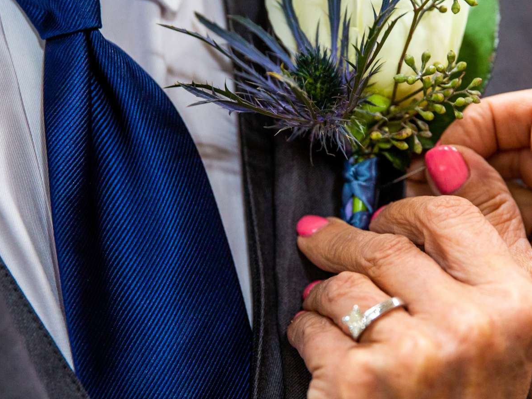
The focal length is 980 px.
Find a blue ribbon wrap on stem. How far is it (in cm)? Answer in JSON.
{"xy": [359, 190], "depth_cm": 37.8}
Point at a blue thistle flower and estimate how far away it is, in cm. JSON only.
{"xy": [306, 70], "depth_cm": 34.3}
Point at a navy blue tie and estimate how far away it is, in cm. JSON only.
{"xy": [134, 236], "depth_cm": 35.2}
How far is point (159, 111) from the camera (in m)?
0.36
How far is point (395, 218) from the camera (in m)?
0.35
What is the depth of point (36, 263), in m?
0.35
